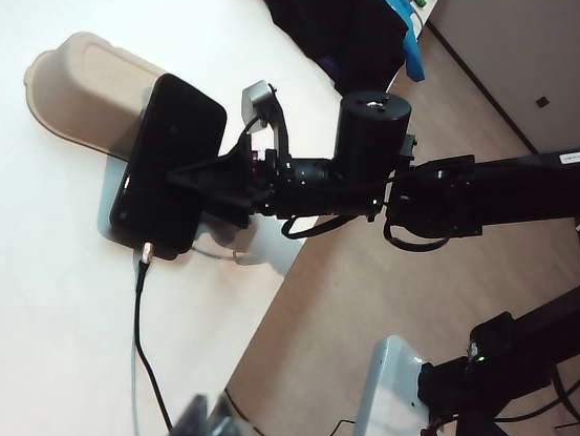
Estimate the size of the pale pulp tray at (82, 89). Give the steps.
Actual span: about 11.5 cm
Opposite edges: (29, 66), (141, 111)
Span in pixels = sqrt((141 - 29)^2 + (111 - 66)^2) = 121 px
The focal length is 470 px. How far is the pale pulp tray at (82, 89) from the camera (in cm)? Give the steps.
Distance = focal length * actual span / span in pixels = 470 * 11.5 / 121 = 44.7 cm
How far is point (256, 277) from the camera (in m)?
0.516
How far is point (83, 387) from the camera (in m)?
0.347
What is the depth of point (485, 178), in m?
0.399
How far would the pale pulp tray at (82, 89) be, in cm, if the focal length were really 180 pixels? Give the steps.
Distance = focal length * actual span / span in pixels = 180 * 11.5 / 121 = 17.1 cm
